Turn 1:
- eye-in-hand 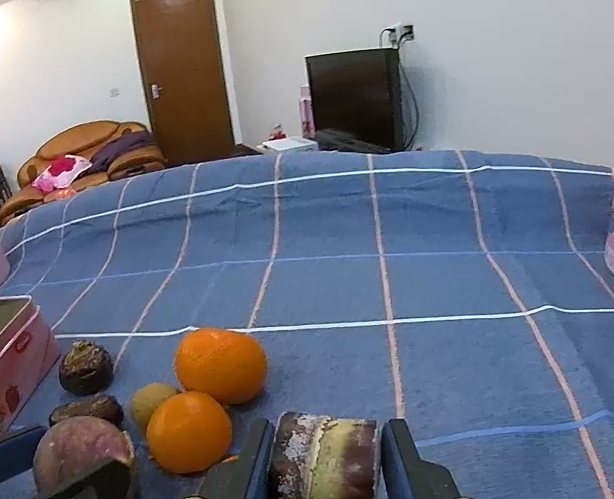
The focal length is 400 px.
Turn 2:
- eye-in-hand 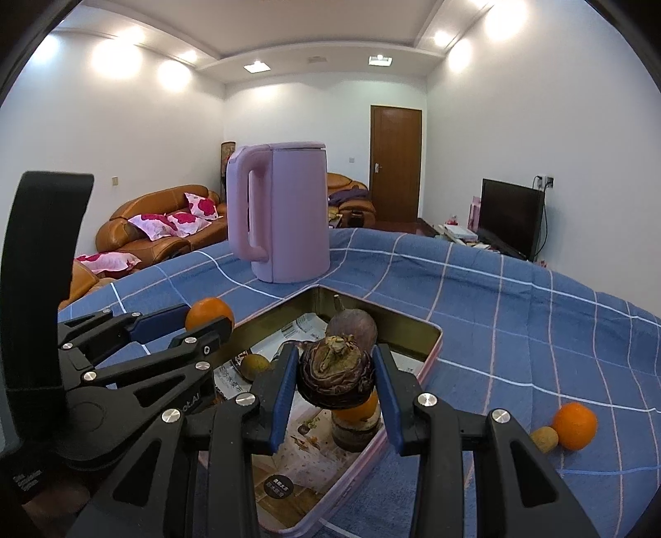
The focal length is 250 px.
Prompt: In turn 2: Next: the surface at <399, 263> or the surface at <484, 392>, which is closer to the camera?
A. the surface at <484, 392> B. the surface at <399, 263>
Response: A. the surface at <484, 392>

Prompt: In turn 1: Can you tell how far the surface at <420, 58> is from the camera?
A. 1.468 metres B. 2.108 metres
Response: A. 1.468 metres

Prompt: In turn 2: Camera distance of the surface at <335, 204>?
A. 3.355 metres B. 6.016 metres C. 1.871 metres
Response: A. 3.355 metres

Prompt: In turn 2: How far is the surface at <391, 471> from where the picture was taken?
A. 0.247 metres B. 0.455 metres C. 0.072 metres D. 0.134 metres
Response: D. 0.134 metres

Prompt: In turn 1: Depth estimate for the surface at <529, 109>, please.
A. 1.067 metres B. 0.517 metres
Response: A. 1.067 metres

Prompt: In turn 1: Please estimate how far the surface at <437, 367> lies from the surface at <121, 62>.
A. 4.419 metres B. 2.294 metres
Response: A. 4.419 metres

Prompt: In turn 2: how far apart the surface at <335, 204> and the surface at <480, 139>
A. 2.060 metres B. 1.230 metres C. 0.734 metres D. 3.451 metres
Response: A. 2.060 metres

